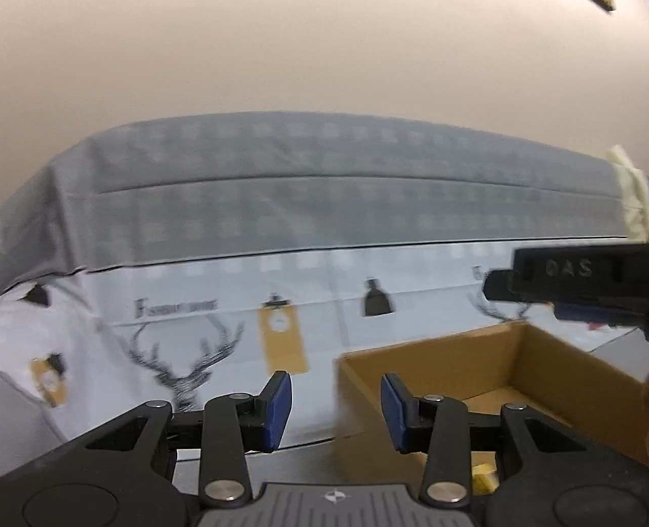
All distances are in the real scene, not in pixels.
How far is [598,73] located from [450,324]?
47.47 inches

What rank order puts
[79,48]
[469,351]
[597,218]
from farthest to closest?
[597,218] > [79,48] > [469,351]

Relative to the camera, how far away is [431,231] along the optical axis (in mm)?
702

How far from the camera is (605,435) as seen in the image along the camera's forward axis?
0.321m

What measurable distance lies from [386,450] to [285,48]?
778 mm

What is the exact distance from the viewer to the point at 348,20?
0.752 metres

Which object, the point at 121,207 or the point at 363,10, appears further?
the point at 363,10

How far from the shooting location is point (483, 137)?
0.761 meters

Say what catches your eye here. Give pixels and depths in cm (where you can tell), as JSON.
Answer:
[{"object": "grey checked cover", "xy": [323, 188], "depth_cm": 64.3}, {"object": "open brown cardboard box", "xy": [450, 362], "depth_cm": 43.1}, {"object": "small yellow packet", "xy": [483, 475]}]

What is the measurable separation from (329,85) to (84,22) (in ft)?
1.938

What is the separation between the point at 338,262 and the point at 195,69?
502mm

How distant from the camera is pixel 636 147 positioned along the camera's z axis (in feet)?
3.670

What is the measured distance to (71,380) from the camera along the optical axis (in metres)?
0.377

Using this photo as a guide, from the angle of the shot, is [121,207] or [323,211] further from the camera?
[323,211]

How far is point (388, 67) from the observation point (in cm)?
79.7

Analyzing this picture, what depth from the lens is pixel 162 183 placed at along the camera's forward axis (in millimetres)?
563

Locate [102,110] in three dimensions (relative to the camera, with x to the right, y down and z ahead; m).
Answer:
(-0.460, -0.324, 0.639)

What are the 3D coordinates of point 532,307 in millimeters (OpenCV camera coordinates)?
(446, 89, 719)
